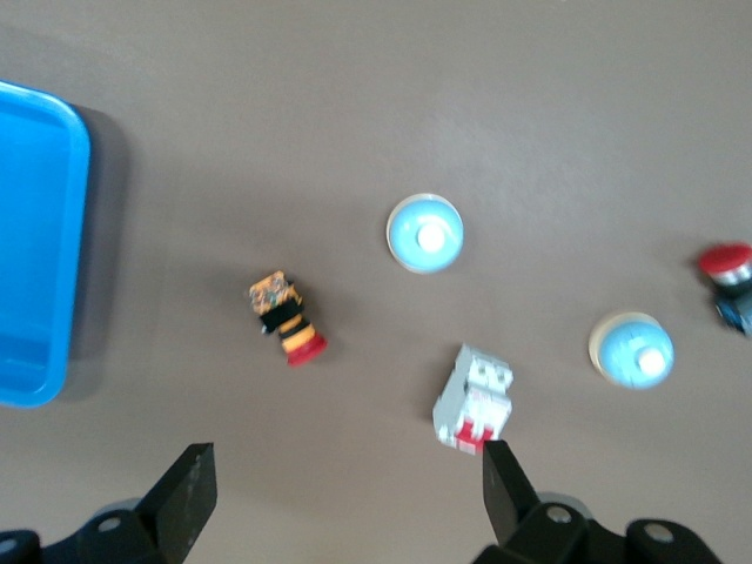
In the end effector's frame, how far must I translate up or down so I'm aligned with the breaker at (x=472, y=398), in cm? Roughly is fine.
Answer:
Down: 5 cm
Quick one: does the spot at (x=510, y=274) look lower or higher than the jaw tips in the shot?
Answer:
Higher
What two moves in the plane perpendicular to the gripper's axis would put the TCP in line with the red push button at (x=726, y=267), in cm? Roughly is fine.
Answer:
Right: 30 cm; up: 5 cm
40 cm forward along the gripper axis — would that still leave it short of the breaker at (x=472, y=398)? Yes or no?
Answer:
No
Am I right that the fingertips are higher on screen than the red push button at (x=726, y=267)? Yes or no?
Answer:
No
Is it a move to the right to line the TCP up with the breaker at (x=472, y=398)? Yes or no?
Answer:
Yes
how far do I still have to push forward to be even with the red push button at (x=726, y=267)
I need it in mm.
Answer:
206 mm
